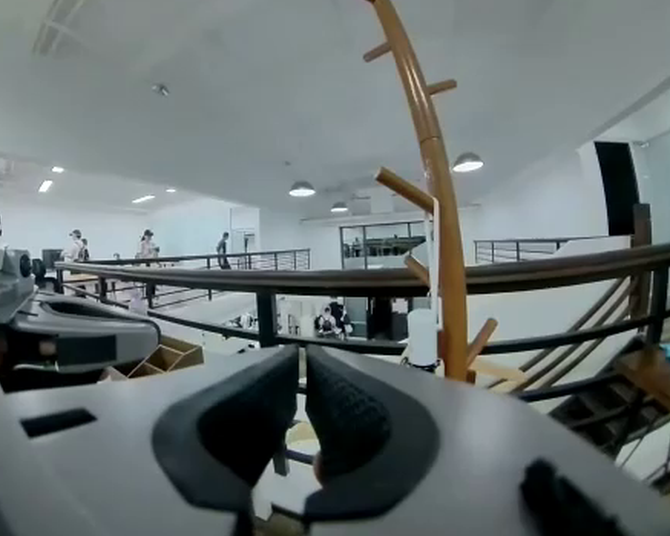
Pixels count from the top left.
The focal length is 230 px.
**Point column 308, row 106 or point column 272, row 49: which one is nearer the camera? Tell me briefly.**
That's point column 272, row 49.

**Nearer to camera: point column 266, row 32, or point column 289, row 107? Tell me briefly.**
Point column 266, row 32 is closer.

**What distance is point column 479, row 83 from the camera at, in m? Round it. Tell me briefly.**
Point column 479, row 83 sits about 2.6 meters away.

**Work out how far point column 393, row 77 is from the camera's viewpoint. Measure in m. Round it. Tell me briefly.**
2.7 meters.

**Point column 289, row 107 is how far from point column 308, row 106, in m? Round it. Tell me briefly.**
Somewhere around 0.4 meters.

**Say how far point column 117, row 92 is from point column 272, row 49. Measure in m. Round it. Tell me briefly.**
My estimate is 2.0 meters.

